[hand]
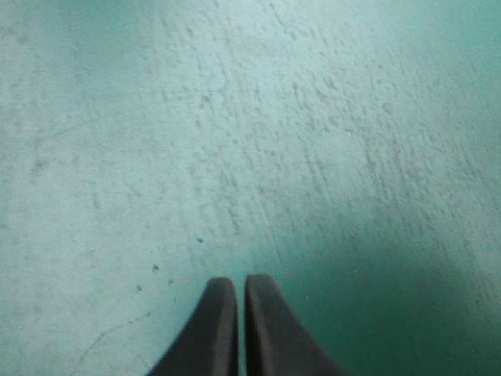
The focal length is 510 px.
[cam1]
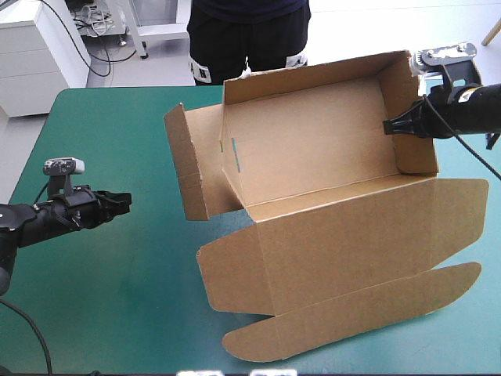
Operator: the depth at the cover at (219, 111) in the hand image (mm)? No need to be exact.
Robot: 330 mm.
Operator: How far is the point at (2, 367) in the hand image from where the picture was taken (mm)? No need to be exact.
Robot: Around 223 mm.
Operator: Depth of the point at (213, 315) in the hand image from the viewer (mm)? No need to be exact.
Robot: Estimated at 96 mm.
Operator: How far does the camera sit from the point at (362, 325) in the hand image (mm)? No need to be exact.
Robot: Looks like 311 mm.
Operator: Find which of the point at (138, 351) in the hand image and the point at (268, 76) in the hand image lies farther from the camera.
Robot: The point at (268, 76) in the hand image sits farther back.
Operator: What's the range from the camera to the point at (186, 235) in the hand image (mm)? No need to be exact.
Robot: 286 mm, roughly.
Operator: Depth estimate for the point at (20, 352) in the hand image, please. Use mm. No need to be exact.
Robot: It's about 229 mm away.
